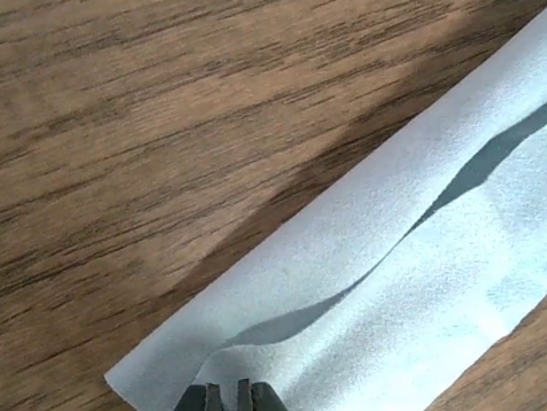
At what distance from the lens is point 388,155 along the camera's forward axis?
10.3 cm

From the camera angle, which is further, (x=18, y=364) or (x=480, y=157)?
(x=480, y=157)

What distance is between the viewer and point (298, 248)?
98 mm

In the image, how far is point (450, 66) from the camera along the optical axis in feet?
0.371

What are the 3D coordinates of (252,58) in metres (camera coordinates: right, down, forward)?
(-0.004, -0.027, 0.097)

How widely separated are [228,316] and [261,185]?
2.5cm

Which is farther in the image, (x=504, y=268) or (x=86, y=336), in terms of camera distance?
(x=504, y=268)

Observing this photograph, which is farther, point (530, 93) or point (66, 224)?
point (530, 93)

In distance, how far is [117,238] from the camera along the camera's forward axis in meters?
0.091

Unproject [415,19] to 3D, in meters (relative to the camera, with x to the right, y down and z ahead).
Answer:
(0.028, -0.037, 0.109)

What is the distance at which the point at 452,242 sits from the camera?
110mm

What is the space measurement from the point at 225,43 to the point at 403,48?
0.037m

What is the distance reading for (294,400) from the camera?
0.103m

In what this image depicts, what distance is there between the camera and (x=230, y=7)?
0.095m

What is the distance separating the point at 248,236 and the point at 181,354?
0.082 feet

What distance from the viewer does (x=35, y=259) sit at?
86 millimetres

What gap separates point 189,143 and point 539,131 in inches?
2.90

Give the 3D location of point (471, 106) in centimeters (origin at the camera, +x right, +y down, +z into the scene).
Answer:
(3.8, -1.9, 10.5)

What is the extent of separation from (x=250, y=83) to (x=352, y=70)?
0.070 feet

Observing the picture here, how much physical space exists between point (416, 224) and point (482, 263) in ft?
0.061

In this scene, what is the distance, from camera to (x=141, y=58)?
0.090m
